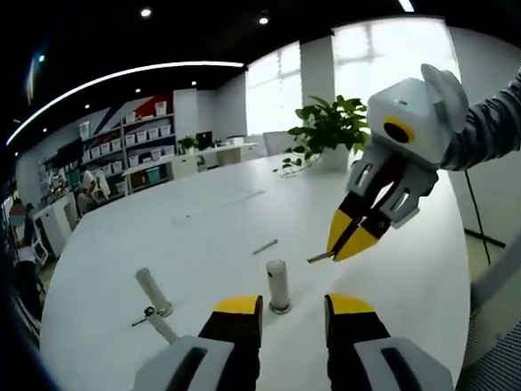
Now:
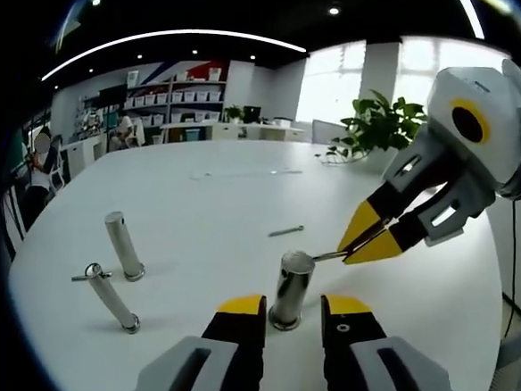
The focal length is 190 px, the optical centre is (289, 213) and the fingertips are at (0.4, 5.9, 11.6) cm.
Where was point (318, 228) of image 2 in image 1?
[292, 237]
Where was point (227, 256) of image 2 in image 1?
[228, 278]
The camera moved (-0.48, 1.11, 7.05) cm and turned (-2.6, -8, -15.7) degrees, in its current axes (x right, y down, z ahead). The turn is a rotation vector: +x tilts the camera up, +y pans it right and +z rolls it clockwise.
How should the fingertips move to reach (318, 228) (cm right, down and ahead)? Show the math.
Match in image 1: (292, 237)
Lens distortion: small
Without the rotation = (292, 237) rotated by (2.6, 8, 15.7) degrees = (313, 232)
Shift in x = 313 - 318 = -5 px, too small to triangulate
Depth ~ 26.5 cm
Right of the camera ~ 4.2 cm
Down from the camera ~ 2.2 cm
Offset = (right, down, depth) - fingertips = (4.2, 2.2, 26.5) - (0.4, 5.9, 11.6) = (3.8, -3.7, 14.9) cm
Would closing now pinch that exact spot? no
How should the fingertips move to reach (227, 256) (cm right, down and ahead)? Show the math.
Match in image 1: (228, 278)
Lens distortion: too large to triangulate
Depth ~ 18.8 cm
Right of the camera ~ -6.4 cm
Down from the camera ~ 4.5 cm
Offset = (right, down, depth) - fingertips = (-6.4, 4.5, 18.8) - (0.4, 5.9, 11.6) = (-6.8, -1.4, 7.2) cm
Would closing now pinch that exact spot? no
